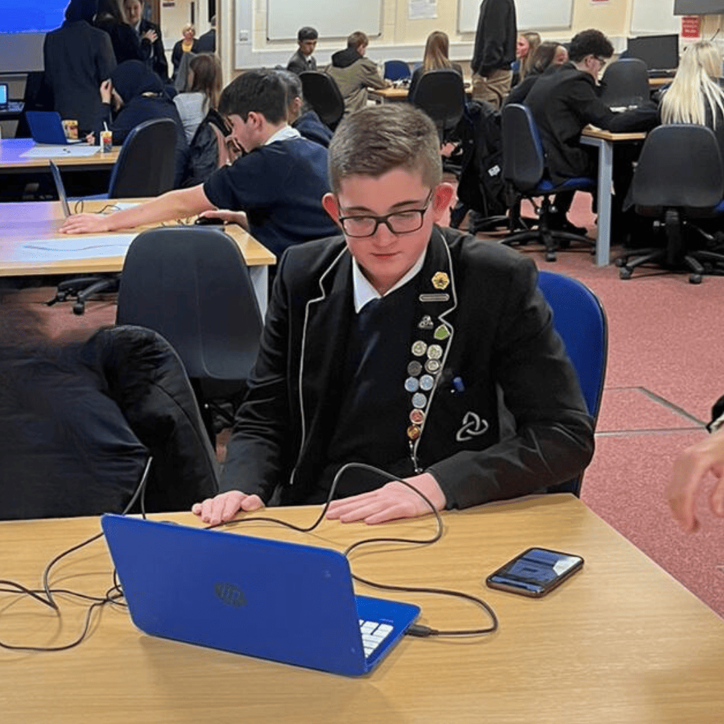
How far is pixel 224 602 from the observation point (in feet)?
4.29

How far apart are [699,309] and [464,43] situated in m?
7.77

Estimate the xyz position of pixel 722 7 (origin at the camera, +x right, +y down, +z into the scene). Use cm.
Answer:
(332, -327, 1106)

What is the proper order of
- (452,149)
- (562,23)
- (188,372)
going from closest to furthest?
1. (188,372)
2. (452,149)
3. (562,23)

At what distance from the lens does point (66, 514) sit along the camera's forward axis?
174 centimetres

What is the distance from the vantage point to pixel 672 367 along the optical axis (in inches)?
199

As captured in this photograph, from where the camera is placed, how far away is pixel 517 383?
194 centimetres

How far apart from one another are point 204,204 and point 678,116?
11.3ft

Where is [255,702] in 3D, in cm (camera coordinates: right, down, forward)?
(-11, 35, 125)

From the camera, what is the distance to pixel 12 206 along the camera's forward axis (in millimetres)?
4840

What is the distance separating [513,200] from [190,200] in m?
3.67

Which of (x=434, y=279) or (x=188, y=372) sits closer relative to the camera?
(x=434, y=279)

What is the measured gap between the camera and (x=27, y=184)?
722cm

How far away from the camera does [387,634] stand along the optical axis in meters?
1.37

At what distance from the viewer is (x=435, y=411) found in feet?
6.59

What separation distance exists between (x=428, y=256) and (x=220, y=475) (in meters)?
0.50

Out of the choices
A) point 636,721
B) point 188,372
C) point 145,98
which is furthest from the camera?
point 145,98

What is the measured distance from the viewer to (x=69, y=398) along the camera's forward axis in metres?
1.50

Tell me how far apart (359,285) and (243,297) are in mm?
1363

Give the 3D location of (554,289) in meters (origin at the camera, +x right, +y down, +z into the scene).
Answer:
(0.36, -0.14, 2.26)

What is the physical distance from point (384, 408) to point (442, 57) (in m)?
9.04

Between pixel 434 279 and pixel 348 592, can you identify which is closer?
pixel 348 592

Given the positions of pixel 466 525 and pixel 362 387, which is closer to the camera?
pixel 466 525
